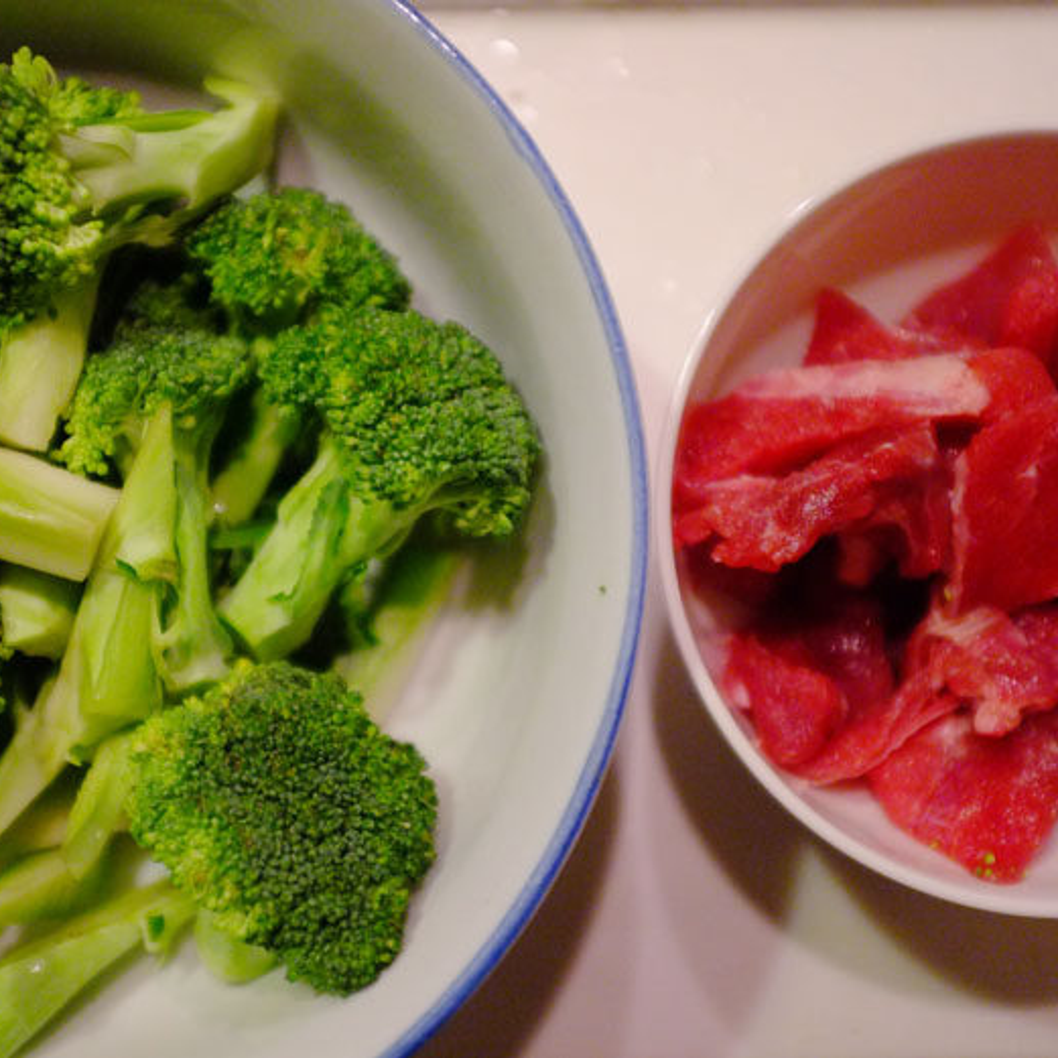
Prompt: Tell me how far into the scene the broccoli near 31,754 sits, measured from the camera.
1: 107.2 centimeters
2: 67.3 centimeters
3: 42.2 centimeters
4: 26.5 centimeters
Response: 4

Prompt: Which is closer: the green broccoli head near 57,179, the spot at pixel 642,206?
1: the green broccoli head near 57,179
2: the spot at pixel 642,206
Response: 1

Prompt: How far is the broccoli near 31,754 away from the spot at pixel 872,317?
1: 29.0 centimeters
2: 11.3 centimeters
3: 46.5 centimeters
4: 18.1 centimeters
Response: 4

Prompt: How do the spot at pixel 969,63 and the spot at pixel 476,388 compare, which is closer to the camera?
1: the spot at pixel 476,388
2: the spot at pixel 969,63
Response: 1

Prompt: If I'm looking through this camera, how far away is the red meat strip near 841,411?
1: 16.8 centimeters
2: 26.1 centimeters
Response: 2

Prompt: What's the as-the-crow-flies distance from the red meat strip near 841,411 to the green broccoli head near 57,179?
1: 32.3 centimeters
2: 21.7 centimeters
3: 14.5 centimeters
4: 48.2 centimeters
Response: 3

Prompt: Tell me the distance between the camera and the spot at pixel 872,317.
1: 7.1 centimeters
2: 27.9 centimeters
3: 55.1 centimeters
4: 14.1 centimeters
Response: 2

